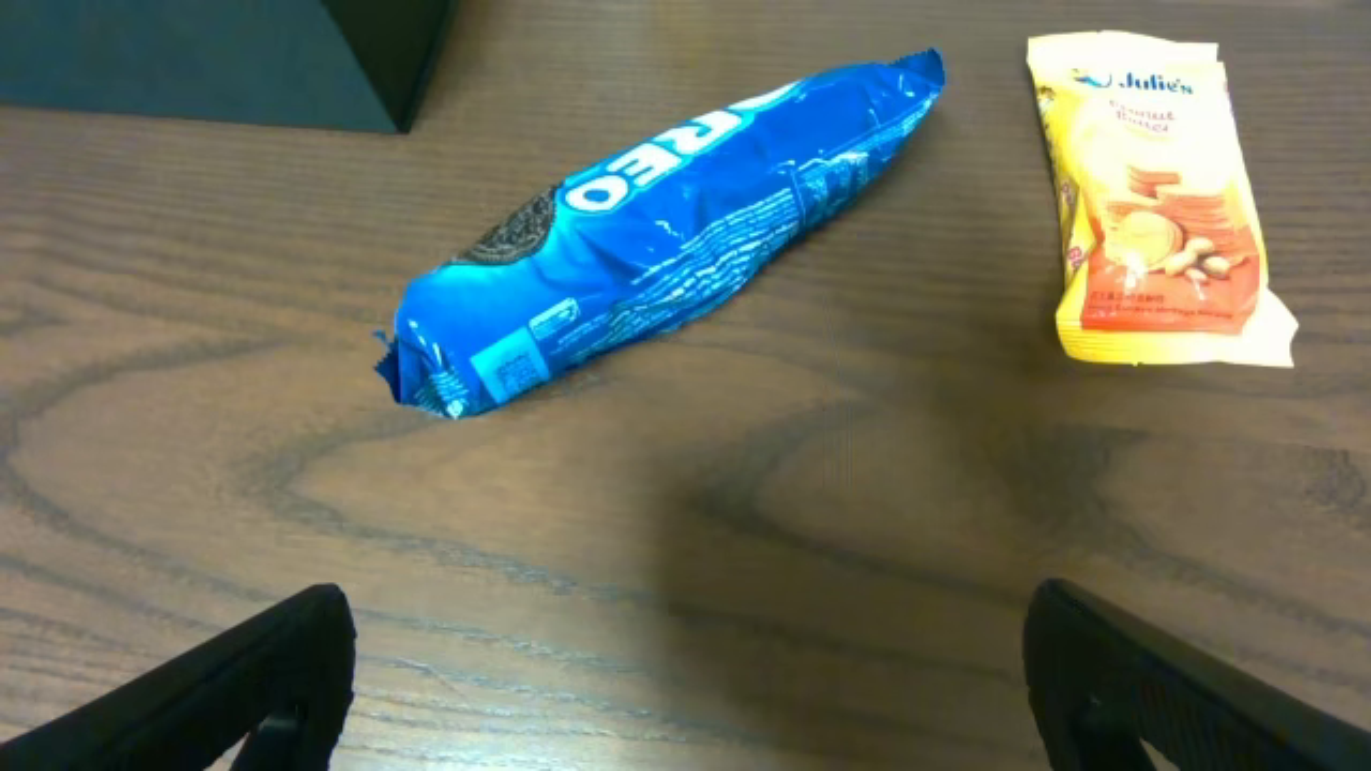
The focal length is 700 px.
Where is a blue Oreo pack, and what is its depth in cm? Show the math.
Position in the image: (626, 253)
Edge pixels: (377, 369), (932, 104)
Apparent size = √((932 - 377)² + (369 - 104)²) = 615 px
Real size ≈ 17.3 cm
Depth = focal length × real size / apparent size = 700 × 17.3 / 615 = 19.7 cm
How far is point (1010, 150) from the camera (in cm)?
24.0
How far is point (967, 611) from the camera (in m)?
0.184
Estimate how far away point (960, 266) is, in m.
0.224
